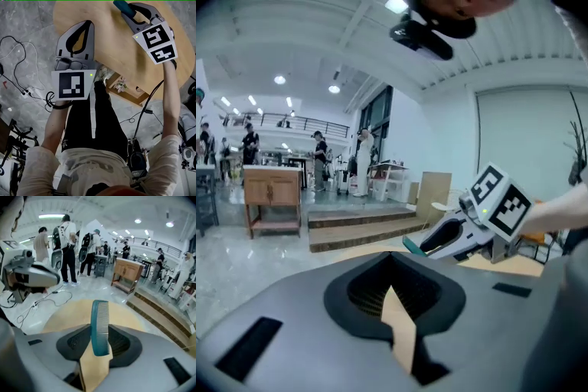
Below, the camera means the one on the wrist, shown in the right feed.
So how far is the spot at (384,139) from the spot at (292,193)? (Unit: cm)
388 centimeters
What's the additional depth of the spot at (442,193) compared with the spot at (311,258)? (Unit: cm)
114 centimeters
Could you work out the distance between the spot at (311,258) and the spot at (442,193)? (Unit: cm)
208 centimeters
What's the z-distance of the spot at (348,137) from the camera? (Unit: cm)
513 centimeters
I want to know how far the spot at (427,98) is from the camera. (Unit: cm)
216 centimeters
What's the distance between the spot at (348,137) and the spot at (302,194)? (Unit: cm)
424 centimeters
